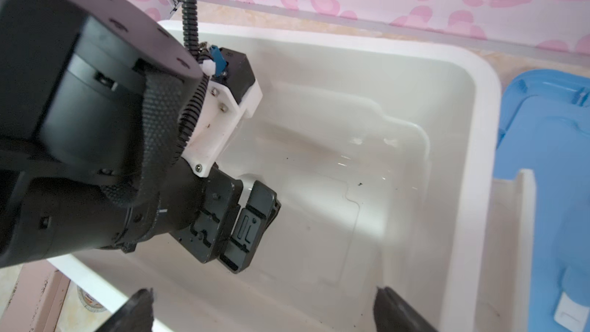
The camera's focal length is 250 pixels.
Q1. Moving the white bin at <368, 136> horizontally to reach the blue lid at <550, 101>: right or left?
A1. Right

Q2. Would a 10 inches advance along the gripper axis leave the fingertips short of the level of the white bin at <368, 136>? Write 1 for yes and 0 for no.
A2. 0

